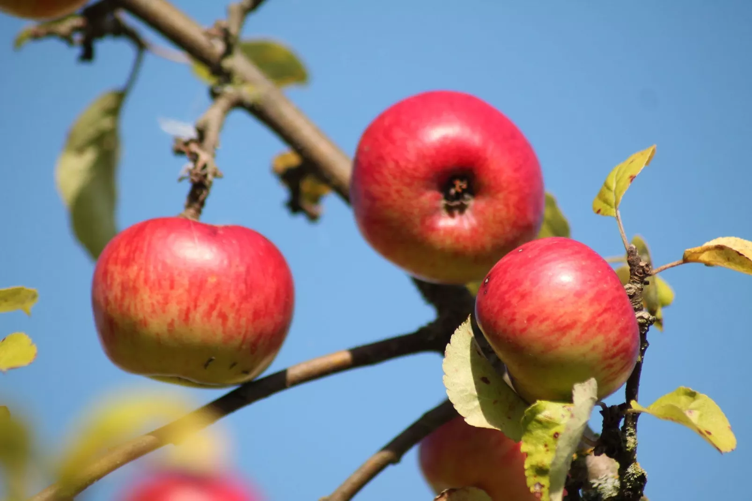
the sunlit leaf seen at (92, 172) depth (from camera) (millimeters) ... 446
